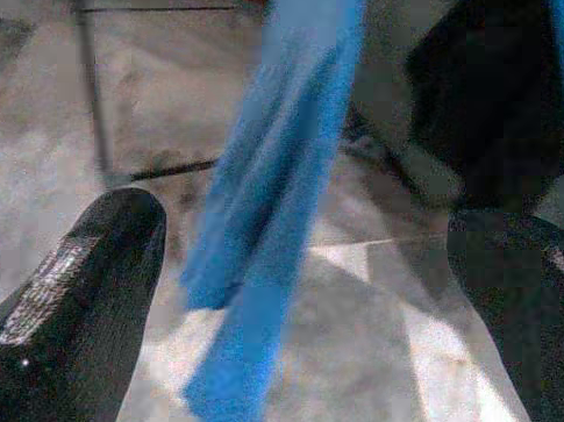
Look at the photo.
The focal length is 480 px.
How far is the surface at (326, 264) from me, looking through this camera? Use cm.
Approximately 98.0 cm
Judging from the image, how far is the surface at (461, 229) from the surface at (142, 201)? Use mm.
Approximately 62 mm
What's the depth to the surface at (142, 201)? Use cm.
Approximately 9.1 cm
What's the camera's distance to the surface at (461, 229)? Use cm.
Approximately 9.1 cm
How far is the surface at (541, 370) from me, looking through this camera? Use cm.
Approximately 7.2 cm
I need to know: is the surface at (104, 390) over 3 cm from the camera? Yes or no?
Yes
